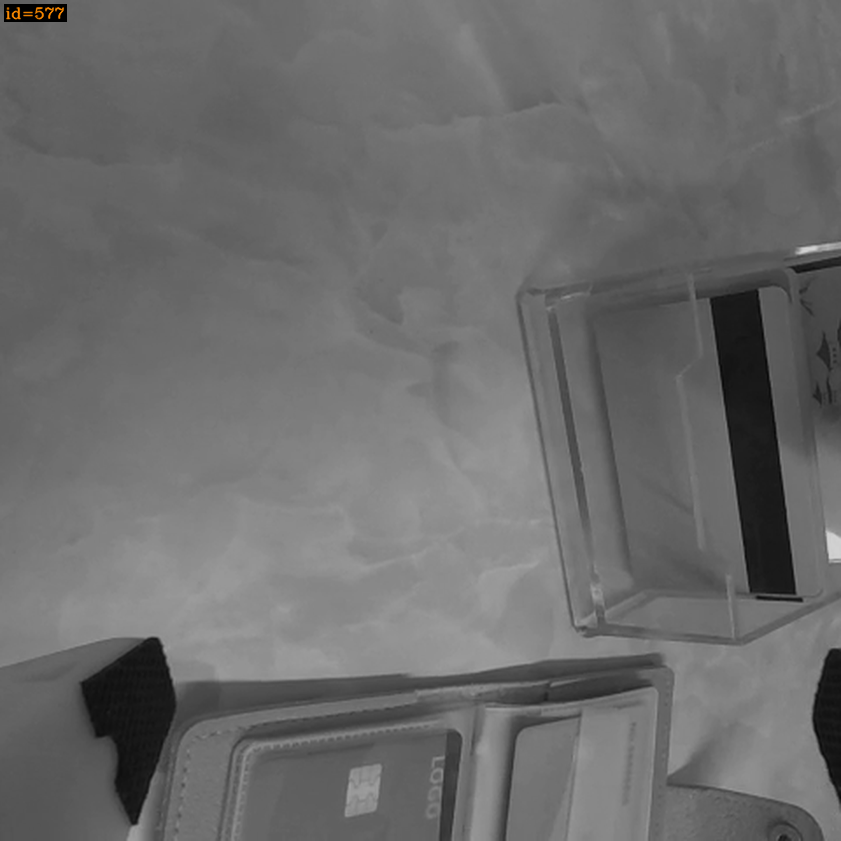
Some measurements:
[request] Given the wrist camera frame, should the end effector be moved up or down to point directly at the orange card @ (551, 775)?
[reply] down
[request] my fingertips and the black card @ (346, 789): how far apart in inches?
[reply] roughly 3.3in
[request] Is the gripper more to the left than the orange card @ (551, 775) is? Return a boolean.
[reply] true
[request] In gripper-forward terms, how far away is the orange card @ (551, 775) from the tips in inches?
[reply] roughly 2.3in
